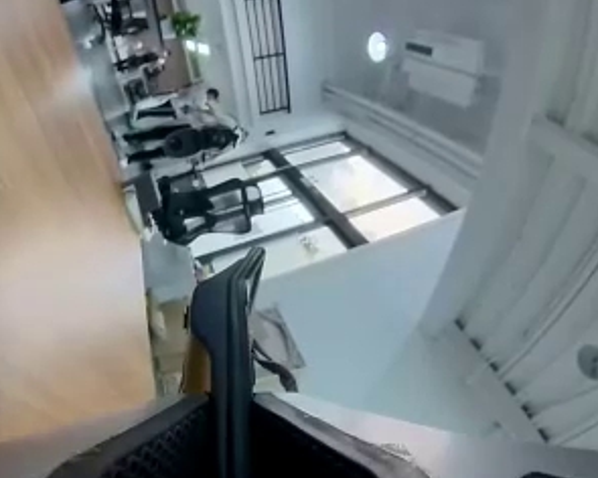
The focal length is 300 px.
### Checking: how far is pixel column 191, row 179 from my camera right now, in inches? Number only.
91.5

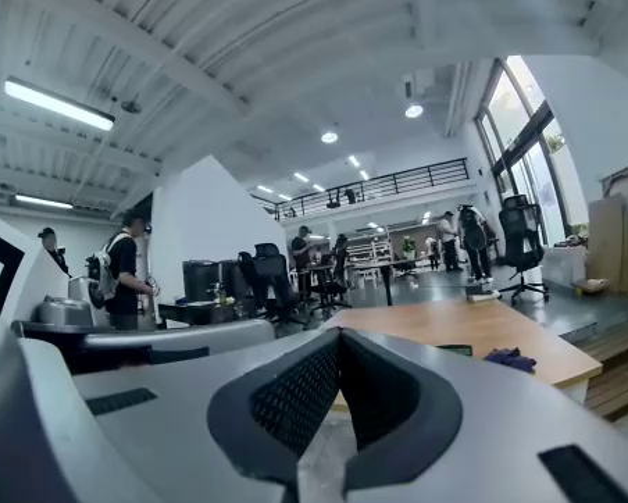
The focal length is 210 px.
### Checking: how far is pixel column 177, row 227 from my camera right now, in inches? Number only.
121.2

